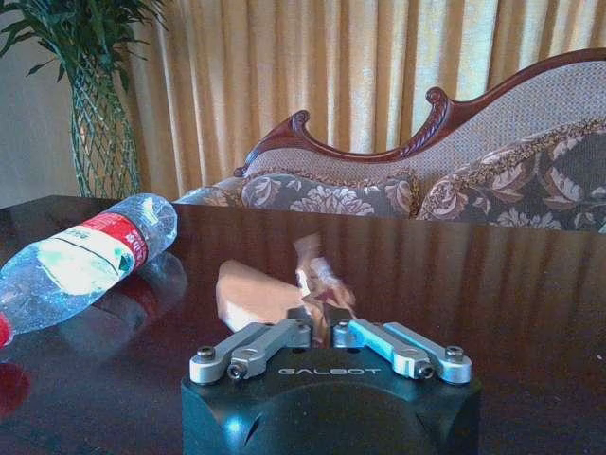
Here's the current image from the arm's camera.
Looking through the camera, the surface at (407,283) is about 12.3 inches away.
The distance between the lens and the surface at (81,404) is 8.0 inches.
Along the depth axis, the surface at (77,100) lies beyond the surface at (44,320) by 59.5 inches.
The photo places the surface at (287,62) at a depth of 82.1 inches.
From the surface at (318,230) to the surface at (77,100) it is 71.6 inches.
Measured from the camera, the surface at (269,142) is 67.1 inches away.
